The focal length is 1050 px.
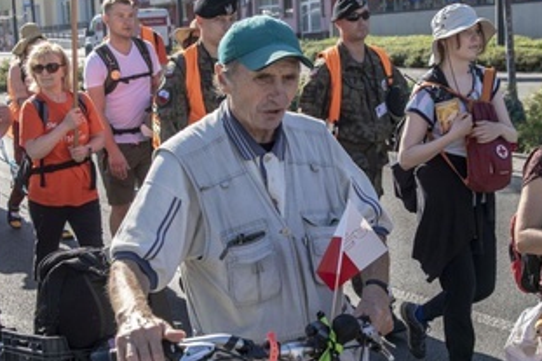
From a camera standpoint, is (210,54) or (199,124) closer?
(199,124)

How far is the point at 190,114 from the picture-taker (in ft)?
22.6

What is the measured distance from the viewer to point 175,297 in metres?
7.76

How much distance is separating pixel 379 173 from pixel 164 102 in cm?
148

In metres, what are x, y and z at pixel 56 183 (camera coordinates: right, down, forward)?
(-1.33, 0.02, 6.48)

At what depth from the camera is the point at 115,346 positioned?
2.39 m

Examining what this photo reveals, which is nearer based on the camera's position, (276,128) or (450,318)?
(276,128)

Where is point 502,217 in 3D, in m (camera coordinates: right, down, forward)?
(2.20, 0.35, 9.92)

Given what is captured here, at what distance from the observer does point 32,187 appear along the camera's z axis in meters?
6.49

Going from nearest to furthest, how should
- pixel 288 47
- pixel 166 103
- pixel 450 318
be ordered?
pixel 288 47 < pixel 450 318 < pixel 166 103

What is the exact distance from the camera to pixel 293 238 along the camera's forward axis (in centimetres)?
281

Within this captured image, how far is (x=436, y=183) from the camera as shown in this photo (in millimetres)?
5310

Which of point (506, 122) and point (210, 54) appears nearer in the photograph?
point (506, 122)

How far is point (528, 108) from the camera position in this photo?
14193mm

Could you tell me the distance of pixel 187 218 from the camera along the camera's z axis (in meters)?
2.78

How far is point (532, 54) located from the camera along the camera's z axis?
1003 inches

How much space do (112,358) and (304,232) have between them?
0.62 metres

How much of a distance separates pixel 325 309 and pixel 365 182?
0.38m

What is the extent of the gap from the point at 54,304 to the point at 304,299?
68cm

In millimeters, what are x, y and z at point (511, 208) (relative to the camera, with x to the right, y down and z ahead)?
(2359, 275, 10276)

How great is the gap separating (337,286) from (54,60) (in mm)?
4396

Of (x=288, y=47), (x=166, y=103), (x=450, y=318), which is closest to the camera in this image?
(x=288, y=47)

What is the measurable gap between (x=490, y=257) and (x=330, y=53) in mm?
1775
